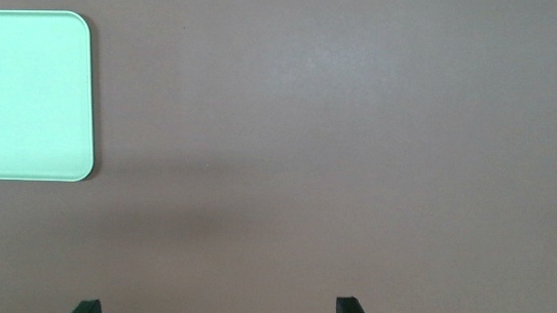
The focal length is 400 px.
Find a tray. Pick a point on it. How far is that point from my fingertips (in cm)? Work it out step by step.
Where the fingertips would meet: at (219, 304), depth ≈ 16.4 cm
Tray: at (4, 106), depth ≈ 63.4 cm
Forward = object depth − fingertip depth = 63.4 − 16.4 = 47.0 cm
Right of the fingertips ≈ -37.7 cm
Down from the fingertips ≈ -14.6 cm
Straight-line distance = √(forward² + right² + down²) = √(47.0² + (-37.7)² + (-14.6)²) = 62.0 cm
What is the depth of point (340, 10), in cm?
59.7
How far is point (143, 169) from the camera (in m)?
0.644
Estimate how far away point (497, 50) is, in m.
0.596
